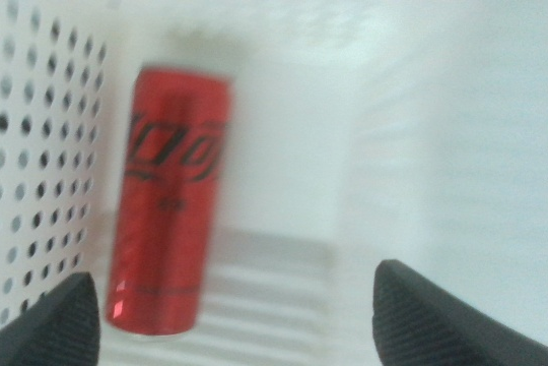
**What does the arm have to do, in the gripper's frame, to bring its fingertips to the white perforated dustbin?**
10.2 cm to the left / 0.5 cm up / 10.4 cm forward

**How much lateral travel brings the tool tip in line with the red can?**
3.2 cm to the left

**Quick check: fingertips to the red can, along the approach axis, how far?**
~11.8 cm

